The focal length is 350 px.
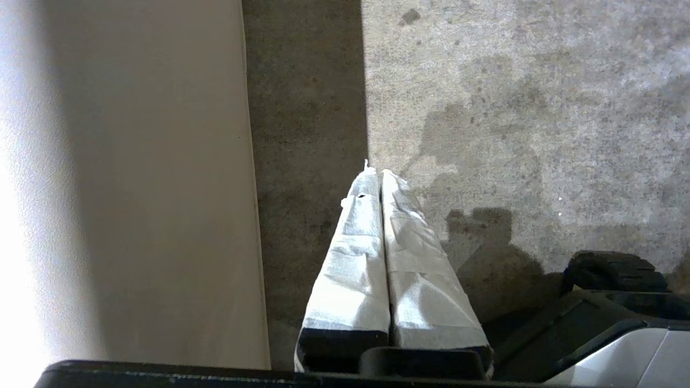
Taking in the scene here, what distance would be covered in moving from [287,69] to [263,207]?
208 mm

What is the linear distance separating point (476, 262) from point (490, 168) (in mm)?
144

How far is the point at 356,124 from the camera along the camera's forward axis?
0.514 metres

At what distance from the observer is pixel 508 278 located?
1.755 feet

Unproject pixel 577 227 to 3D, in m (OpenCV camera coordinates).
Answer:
(0.345, 0.039, 0.518)

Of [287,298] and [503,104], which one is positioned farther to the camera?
[287,298]

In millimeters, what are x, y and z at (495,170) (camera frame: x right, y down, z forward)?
(219, -44, 513)

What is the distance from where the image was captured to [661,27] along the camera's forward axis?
18.64 inches

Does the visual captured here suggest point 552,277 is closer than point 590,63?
No

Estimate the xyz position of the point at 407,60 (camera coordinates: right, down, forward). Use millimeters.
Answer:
(88, -201, 498)

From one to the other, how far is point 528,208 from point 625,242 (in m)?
0.154

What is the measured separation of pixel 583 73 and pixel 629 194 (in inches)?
7.48

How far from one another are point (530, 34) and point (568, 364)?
423 millimetres

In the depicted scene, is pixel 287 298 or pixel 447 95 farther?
pixel 287 298

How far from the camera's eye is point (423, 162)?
517 millimetres

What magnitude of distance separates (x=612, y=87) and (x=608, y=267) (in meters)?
0.252

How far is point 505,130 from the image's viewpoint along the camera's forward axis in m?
0.504

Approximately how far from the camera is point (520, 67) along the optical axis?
0.490 meters

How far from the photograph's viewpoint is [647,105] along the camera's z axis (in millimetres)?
488

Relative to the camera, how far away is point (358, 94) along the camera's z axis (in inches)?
20.01

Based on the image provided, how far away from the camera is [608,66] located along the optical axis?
0.484m
